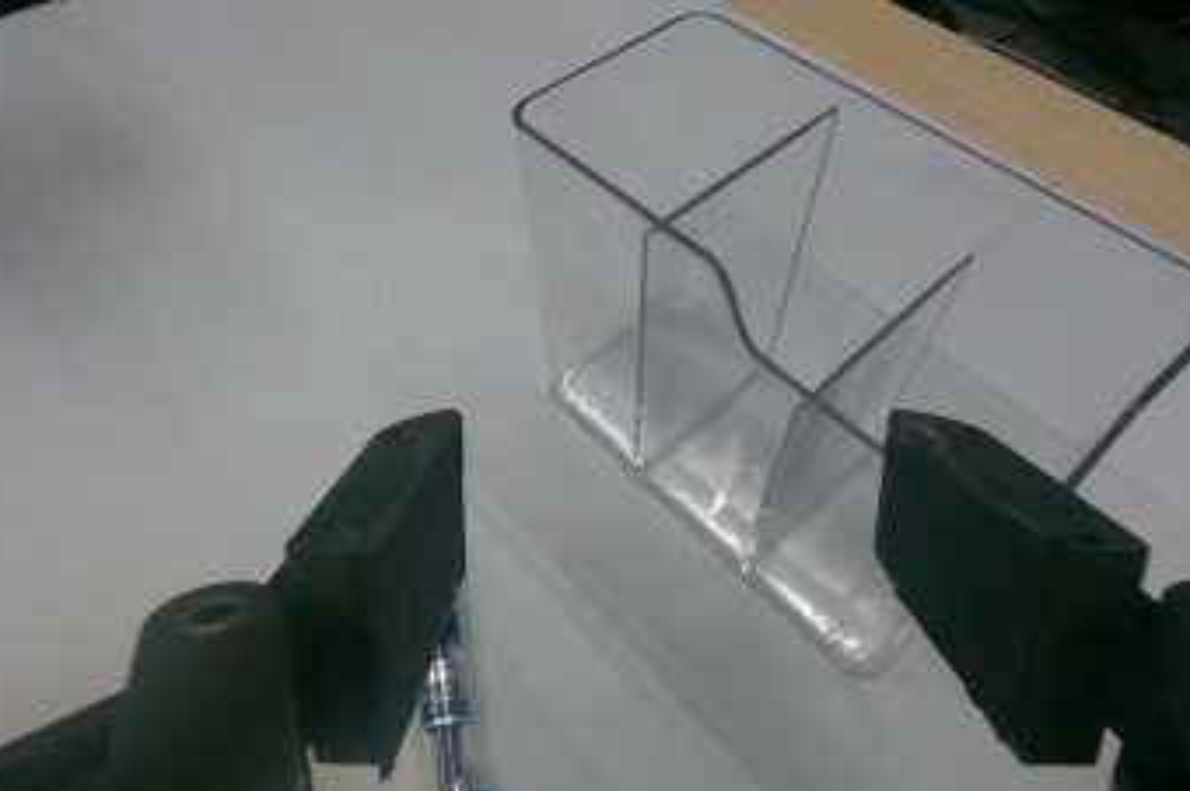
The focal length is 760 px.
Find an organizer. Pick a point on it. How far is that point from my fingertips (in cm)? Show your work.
Where the fingertips would meet: pixel (663, 463), depth ≈ 11.2 cm
Organizer: pixel (810, 267), depth ≈ 20.0 cm
Ahead = object depth − fingertip depth = 20.0 − 11.2 = 8.8 cm
Right of the fingertips ≈ 4.6 cm
Down from the fingertips ≈ -4.6 cm
Total distance = √(ahead² + right² + down²) = √(8.8² + 4.6² + (-4.6)²) = 10.9 cm
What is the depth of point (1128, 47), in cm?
149.3
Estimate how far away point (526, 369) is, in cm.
24.9
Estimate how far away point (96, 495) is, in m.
0.225
